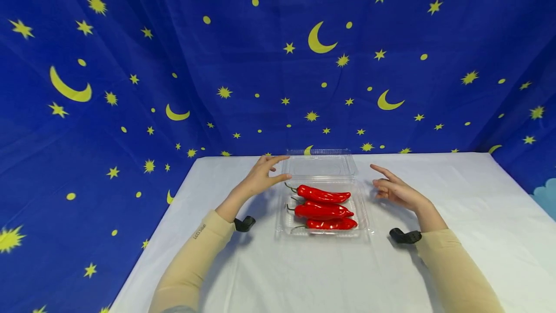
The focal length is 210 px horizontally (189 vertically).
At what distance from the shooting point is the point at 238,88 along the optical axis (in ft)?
1.85

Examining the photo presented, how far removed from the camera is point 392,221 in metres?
0.53

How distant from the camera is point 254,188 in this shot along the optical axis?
1.465 ft

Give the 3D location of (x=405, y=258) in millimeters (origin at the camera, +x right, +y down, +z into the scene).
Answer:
(279, 250, 456)

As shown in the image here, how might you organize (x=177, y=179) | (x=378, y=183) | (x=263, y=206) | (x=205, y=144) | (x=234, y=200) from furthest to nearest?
1. (x=205, y=144)
2. (x=177, y=179)
3. (x=263, y=206)
4. (x=378, y=183)
5. (x=234, y=200)

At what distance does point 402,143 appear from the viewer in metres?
0.67

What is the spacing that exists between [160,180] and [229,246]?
27.8 cm

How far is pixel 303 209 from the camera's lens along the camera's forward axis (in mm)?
510

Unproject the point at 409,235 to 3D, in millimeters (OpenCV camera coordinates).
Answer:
(280, 190, 442)

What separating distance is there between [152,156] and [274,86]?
1.257 feet

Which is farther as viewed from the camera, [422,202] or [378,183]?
[378,183]

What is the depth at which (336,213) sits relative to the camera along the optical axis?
475mm

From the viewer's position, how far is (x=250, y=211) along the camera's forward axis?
58.3 cm

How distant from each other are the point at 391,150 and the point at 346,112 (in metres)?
0.23

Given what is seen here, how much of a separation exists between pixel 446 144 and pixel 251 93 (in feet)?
2.14

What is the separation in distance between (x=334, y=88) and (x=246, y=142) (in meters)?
0.34

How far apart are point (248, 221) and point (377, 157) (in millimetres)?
501

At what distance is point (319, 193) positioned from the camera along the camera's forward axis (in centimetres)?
53.1

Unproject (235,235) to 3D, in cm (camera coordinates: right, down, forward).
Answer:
(-11.5, 23.1, 53.9)

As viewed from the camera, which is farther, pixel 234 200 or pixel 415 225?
pixel 415 225

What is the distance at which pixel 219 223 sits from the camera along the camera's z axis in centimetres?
40.5

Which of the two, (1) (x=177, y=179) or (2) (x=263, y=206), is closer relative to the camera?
(2) (x=263, y=206)

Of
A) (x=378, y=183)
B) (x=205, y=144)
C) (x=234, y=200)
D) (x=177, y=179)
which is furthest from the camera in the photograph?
(x=205, y=144)
